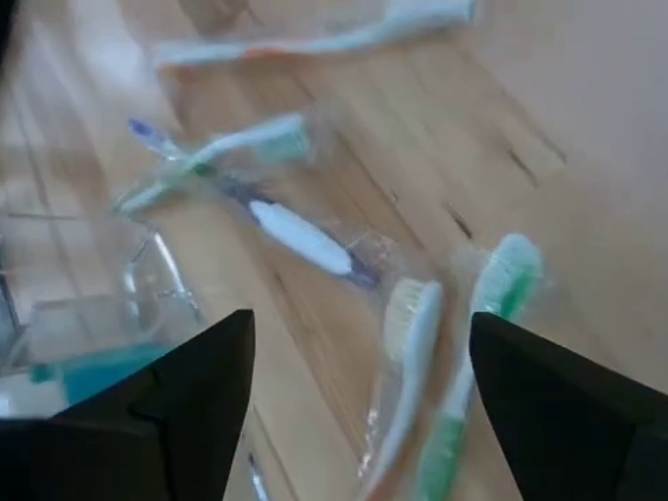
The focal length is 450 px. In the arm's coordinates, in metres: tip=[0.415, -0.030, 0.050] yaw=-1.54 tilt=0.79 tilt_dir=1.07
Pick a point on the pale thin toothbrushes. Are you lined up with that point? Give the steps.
Pale thin toothbrushes: pixel (414, 363)
Going straight down, the gripper lands at: (465, 309)
Offset right in the image ≈ -0.017 m
Offset up in the image ≈ -0.020 m
Image right, in the arm's axes = (cos(yaw), sin(yaw)) = (cos(-1.54), sin(-1.54)) = (0.031, -1.000)
Image up, in the arm's axes = (-sin(yaw), cos(yaw)) = (1.000, 0.031)
Move = offset right × image right + offset up × image up = -0.017 × (0.031, -1.000) + (-0.020) × (1.000, 0.031) = (-0.021, 0.016) m
Target = tip + move = (0.415, -0.030) + (-0.021, 0.016) = (0.394, -0.014) m
Length of the move = √((-0.021)² + 0.016²) = 0.026 m
Lined up (within 0.02 m)? 0.026 ≥ 0.02, so no
